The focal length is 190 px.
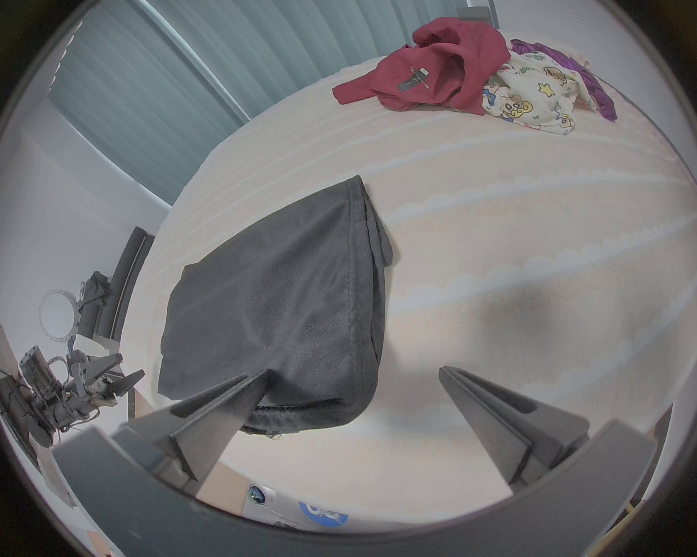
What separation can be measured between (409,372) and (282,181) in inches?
11.81

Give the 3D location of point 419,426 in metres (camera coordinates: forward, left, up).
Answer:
(0.089, -0.042, -0.086)

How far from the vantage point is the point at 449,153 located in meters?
0.161

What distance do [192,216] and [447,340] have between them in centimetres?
65.3

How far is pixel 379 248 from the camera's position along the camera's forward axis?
0.139 meters

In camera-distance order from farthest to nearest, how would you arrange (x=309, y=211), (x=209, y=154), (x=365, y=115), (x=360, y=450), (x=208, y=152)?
(x=208, y=152) > (x=209, y=154) > (x=365, y=115) > (x=309, y=211) > (x=360, y=450)

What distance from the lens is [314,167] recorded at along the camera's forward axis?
24.3 centimetres

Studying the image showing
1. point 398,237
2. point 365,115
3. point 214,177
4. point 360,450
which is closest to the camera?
point 360,450

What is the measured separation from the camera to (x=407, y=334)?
0.116 m

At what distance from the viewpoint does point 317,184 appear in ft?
0.725

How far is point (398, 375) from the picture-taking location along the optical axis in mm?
107

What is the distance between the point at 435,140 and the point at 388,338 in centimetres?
22.2

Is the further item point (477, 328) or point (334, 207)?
point (334, 207)

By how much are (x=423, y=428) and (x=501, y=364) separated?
0.059m

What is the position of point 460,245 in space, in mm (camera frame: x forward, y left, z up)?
(124, -82, 25)

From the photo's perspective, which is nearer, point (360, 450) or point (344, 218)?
point (360, 450)

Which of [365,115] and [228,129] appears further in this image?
[228,129]

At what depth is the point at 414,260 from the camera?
134 millimetres

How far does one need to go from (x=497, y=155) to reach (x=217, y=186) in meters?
0.628

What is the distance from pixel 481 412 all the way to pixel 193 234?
0.545 metres

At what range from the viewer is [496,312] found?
98mm

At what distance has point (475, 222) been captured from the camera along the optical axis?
0.126 metres

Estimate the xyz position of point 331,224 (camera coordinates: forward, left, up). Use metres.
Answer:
(0.156, 0.014, 0.046)
